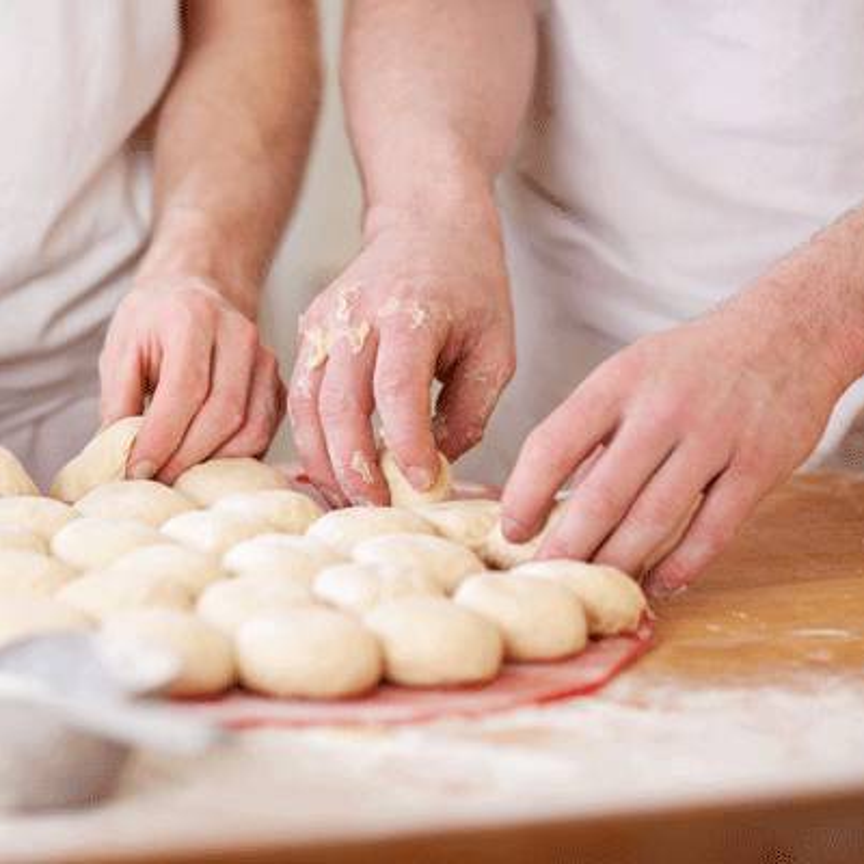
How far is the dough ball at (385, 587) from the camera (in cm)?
130.1
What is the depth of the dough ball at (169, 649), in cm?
123.0
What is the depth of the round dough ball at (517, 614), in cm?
128.8
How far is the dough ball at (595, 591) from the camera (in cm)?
131.4
